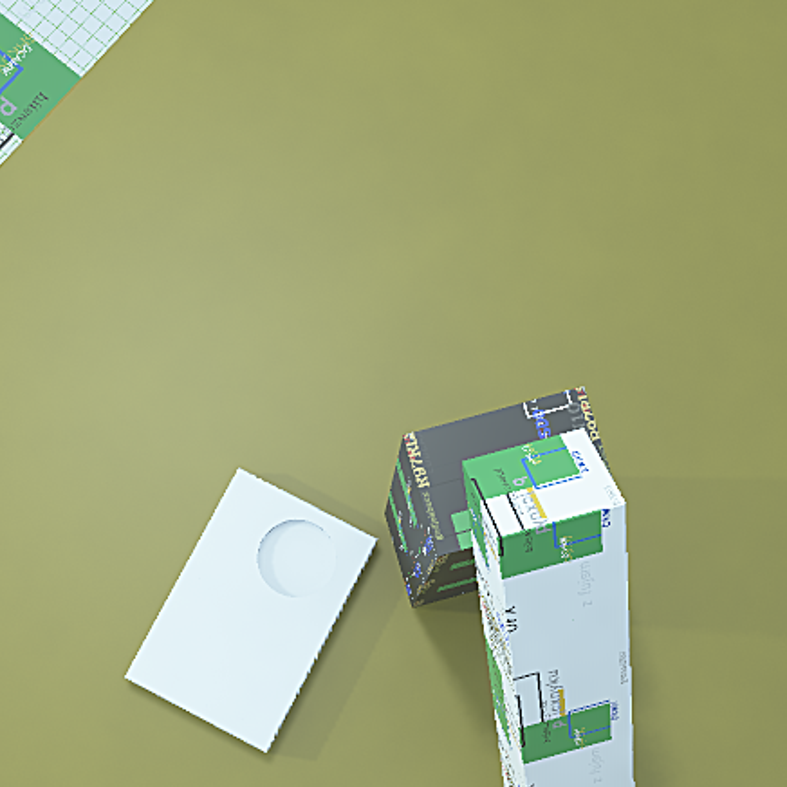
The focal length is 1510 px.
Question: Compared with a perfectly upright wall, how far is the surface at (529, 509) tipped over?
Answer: Roughly 53°.

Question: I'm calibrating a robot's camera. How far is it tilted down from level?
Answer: Roughly 75°.

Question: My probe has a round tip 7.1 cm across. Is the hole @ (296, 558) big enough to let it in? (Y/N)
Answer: N.

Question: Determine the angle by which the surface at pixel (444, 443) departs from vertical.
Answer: Roughly 90°.

